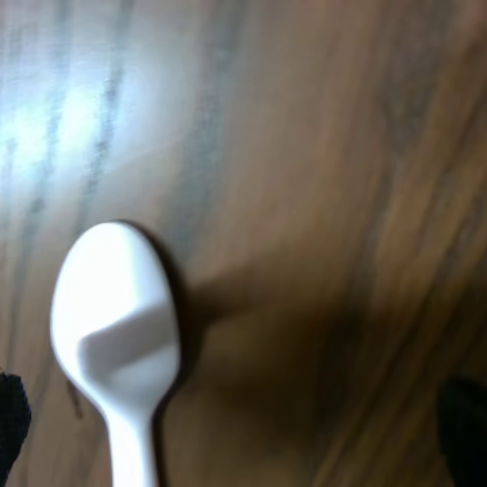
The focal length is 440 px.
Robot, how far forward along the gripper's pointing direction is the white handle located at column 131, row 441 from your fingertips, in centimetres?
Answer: around 1.7 centimetres
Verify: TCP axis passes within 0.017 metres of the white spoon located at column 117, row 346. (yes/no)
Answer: no
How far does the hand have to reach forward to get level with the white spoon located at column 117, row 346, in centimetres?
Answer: around 2.0 centimetres
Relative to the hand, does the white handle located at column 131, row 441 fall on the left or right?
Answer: left
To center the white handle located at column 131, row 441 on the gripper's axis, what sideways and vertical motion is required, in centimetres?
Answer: left: 2.7 centimetres / down: 3.4 centimetres
